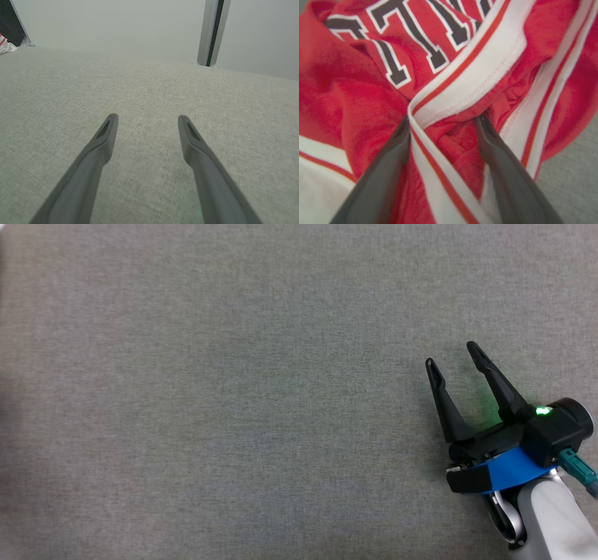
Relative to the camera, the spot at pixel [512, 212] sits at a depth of 5.6 cm.
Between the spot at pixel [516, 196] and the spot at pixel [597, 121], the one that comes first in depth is the spot at pixel [516, 196].
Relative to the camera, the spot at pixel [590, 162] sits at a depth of 10.0 cm.
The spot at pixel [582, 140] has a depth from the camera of 10.7 cm.
